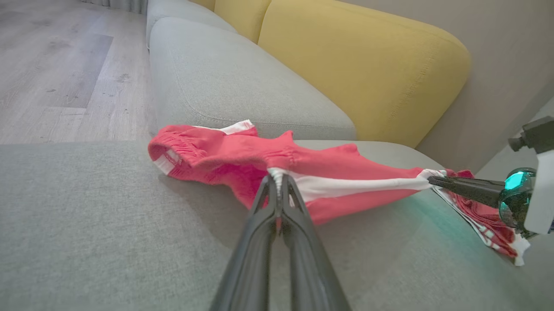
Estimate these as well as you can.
Depth to the point at [464, 217], please. No need to be exact.
Answer: Close to 34 cm.
which is nearer, the point at [97, 131] or the point at [248, 87]
Answer: The point at [248, 87], I think.
Tell me the depth offset from the point at [485, 87] to the point at [215, 29]. No need to be exact.
Answer: The point at [215, 29] is farther by 41 cm.
Guess how far the point at [428, 132] is from the lens. No need to be exact.
Answer: Approximately 85 cm.
